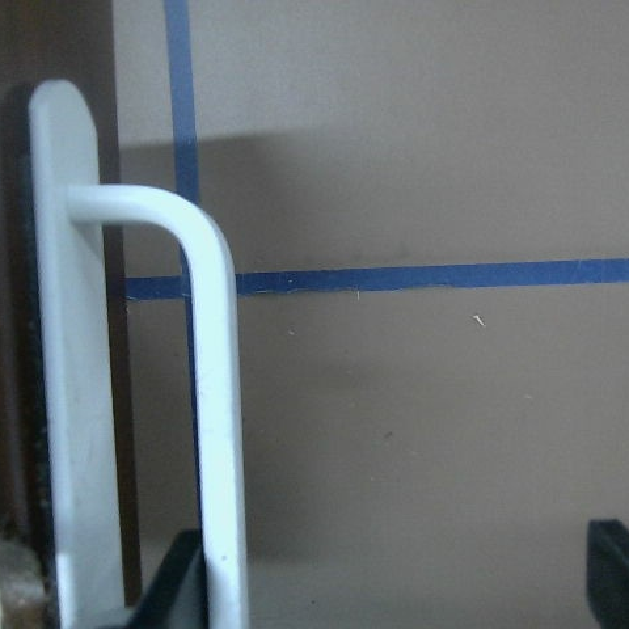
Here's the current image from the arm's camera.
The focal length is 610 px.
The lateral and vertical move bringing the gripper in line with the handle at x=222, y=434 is 0.038 m to the left and 0.037 m up.
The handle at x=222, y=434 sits 0.125 m from the camera.
